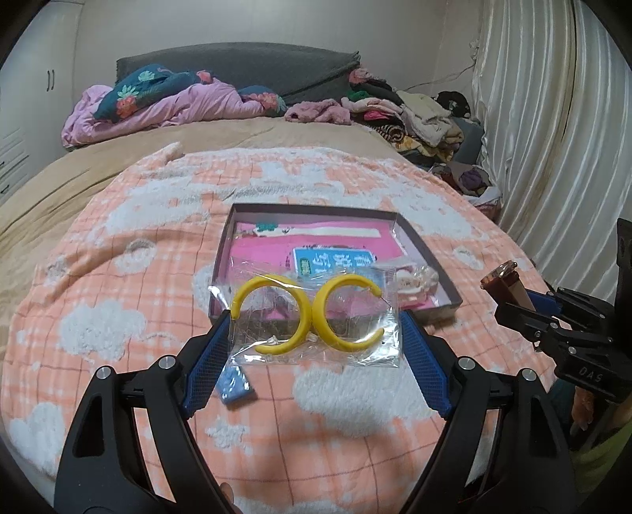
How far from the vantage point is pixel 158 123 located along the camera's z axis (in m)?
1.06

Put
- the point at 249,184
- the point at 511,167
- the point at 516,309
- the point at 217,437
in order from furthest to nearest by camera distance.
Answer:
the point at 511,167
the point at 249,184
the point at 217,437
the point at 516,309

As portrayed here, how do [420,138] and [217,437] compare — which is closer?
[217,437]

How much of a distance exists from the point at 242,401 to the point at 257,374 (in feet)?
0.11

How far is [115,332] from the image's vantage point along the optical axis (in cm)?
19.9

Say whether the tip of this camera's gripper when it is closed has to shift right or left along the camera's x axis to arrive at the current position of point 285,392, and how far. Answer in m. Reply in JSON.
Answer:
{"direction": "left", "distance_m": 0.028}

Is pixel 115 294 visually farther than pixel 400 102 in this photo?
No

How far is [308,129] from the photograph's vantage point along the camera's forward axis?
1129mm

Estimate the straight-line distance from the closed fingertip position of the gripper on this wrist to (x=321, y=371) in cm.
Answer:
12.7

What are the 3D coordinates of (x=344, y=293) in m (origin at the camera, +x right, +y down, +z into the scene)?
(0.014, 0.020, 0.116)

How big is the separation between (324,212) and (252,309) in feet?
1.09

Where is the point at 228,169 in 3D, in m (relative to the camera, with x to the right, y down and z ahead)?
(-0.229, -0.217, 0.584)

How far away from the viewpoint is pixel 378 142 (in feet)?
3.73

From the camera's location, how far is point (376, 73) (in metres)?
1.75

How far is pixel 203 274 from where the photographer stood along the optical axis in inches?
11.67

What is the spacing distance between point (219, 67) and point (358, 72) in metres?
1.14

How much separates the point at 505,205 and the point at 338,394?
1.86 metres

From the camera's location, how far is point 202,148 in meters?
0.75

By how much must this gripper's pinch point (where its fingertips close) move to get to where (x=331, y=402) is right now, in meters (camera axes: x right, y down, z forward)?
(0.015, 0.110, 0.071)

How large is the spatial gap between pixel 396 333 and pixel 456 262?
1.196ft

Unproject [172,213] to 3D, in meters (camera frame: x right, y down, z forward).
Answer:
(-0.264, -0.071, 0.391)

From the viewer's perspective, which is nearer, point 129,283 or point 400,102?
point 129,283

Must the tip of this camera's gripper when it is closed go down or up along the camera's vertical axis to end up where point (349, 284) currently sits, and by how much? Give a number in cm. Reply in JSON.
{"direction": "up", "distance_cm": 1.9}

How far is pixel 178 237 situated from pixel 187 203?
0.12 m

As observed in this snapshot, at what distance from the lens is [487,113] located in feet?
4.39

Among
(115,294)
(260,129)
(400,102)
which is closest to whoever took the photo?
(115,294)

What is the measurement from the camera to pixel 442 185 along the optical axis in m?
0.72
